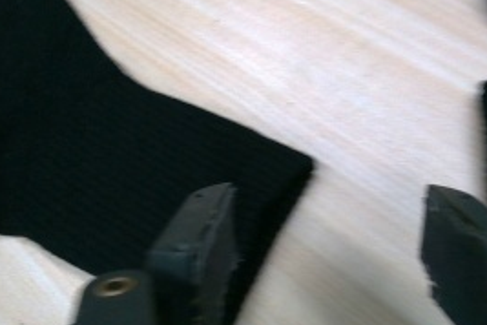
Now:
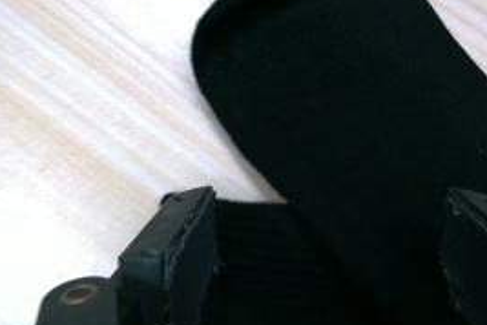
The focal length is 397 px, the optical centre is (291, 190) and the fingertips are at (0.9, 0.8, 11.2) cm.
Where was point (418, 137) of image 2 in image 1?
out of view
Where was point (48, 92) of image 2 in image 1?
[364, 23]
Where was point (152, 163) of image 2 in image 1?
[456, 67]
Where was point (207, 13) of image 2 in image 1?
out of view
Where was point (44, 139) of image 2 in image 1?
[367, 55]
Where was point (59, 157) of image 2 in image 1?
[380, 66]
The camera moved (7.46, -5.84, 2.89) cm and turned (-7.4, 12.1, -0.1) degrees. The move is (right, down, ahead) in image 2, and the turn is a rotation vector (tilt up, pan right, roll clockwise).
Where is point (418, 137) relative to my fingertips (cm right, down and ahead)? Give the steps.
In image 1: out of view, so can't triangulate
Depth ≈ 13.1 cm
Right of the camera = (x − centre x) × depth ÷ focal length = (418 − 291) × 13.1 ÷ 397 = 4.2 cm
Down from the camera = (y − centre y) × depth ÷ focal length = (137 − 190) × 13.1 ÷ 397 = -1.7 cm
From the fingertips = (right, down, depth) − fingertips = (4.2, -1.7, 13.1) − (0.9, 0.8, 11.2) = (3.3, -2.5, 1.9) cm
Would the fingertips close on that exact spot? no
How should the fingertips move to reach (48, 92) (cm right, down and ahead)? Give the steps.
In image 1: (364, 23)
Lens distortion: small
Without the rotation = (364, 23) rotated by (7.4, -12.1, 0.1) degrees = (282, -38)
Disparity in x = 282 − 48 = 234 px
Pixels from centre = 282 − 291 = -9 px
Depth = (focal length × move right − pixels from centre × move ahead) ÷ disparity = (397 × 7.46 − (-9) × 2.89) ÷ 234 = (2961.62 − (-26.01)) ÷ 234 = 2987.63 ÷ 234 = 12.8 cm
Right of the camera = (x − centre x) × depth ÷ focal length = (48 − 291) × 12.8 ÷ 397 = -7.8 cm
Down from the camera = (y − centre y) × depth ÷ focal length = (92 − 190) × 12.8 ÷ 397 = -3.2 cm
From the fingertips = (right, down, depth) − fingertips = (-7.8, -3.2, 12.8) − (0.9, 0.8, 11.2) = (-8.7, -4.0, 1.6) cm
Would the fingertips close on that exact spot? no
